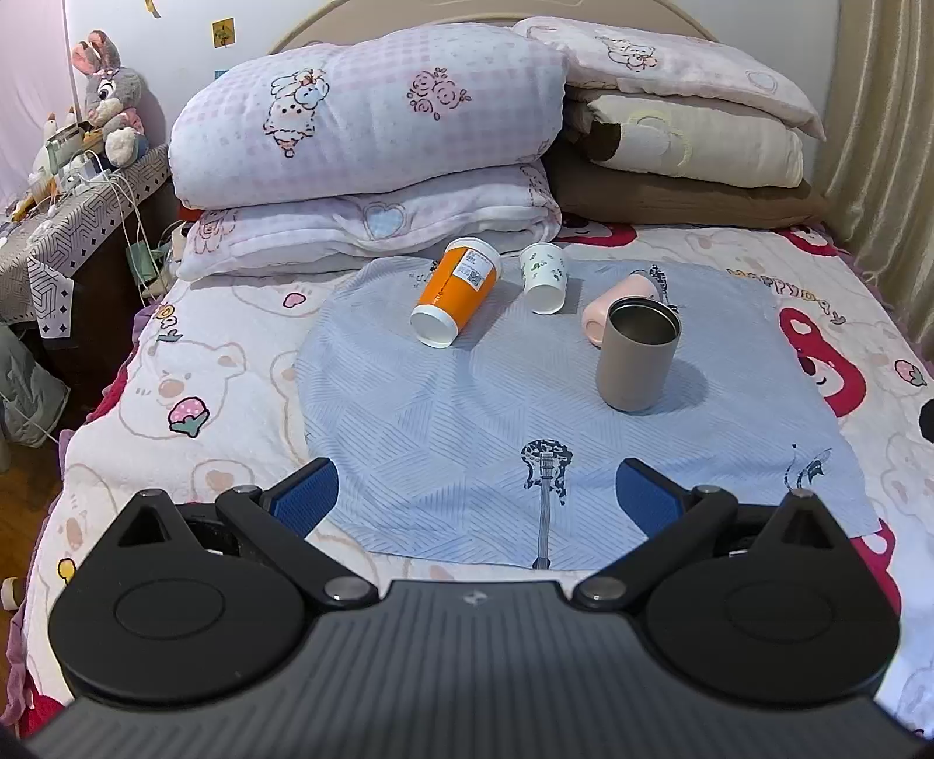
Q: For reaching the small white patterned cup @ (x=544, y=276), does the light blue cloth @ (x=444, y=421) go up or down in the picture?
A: Up
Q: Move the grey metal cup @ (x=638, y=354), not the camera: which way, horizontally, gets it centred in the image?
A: Left
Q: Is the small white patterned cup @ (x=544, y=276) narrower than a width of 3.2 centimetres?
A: No
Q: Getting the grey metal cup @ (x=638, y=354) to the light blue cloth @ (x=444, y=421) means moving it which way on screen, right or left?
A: Left
